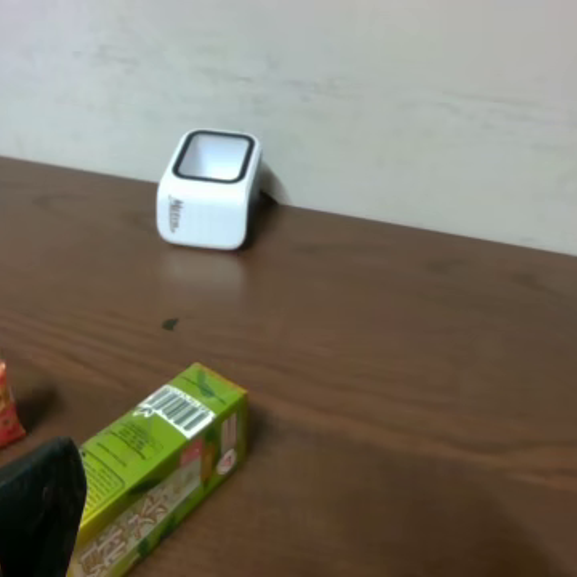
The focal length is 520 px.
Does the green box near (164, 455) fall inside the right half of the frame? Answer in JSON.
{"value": "no"}

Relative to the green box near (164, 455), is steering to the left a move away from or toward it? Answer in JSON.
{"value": "toward"}

